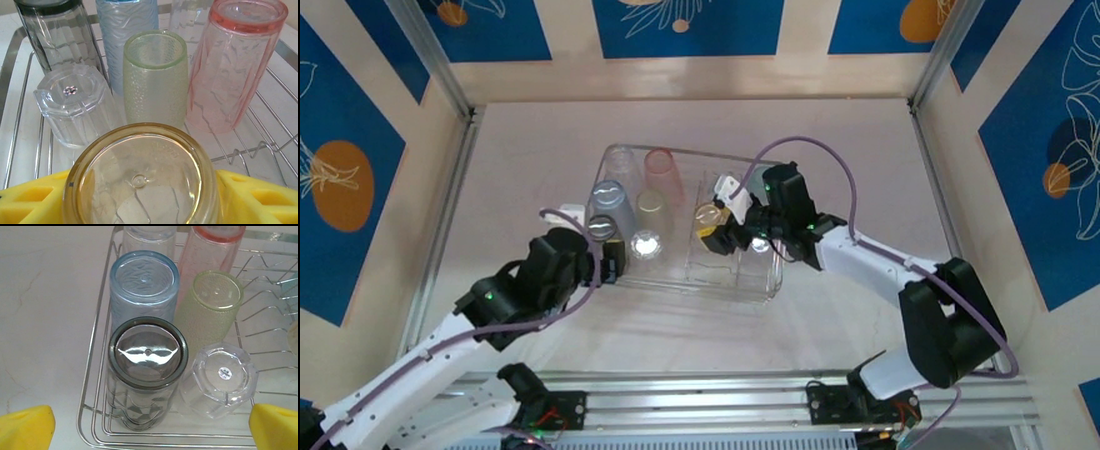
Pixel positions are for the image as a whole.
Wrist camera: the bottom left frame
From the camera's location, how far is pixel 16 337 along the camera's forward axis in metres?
0.318

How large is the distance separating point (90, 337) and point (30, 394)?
0.389ft

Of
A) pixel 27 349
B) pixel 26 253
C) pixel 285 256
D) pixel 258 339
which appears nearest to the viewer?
pixel 27 349

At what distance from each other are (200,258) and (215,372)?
5.37 inches

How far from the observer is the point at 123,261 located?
18.5cm

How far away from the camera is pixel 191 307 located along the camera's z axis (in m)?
0.217

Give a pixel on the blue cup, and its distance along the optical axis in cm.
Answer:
(144, 280), 18.3 cm

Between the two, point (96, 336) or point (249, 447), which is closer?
point (249, 447)

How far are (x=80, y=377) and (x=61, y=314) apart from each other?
0.121 metres

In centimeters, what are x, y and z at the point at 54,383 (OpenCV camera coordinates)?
(-13.8, 6.6, 28.8)

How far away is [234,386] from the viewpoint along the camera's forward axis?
0.625ft

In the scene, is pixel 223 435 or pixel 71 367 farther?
pixel 71 367

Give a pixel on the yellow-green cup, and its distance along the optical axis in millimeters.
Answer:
(216, 295), 211 millimeters

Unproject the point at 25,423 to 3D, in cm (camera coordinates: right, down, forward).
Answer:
(-4.7, 3.2, 7.4)

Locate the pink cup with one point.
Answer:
[216, 228]

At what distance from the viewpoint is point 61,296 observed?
362mm

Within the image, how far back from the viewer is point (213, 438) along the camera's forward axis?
0.884ft

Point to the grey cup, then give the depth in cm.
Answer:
(147, 356), 14.9 cm

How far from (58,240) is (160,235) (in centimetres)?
31.6

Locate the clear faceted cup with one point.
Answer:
(221, 373)

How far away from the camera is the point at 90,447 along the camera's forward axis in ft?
0.830

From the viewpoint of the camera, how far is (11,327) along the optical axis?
12.81 inches
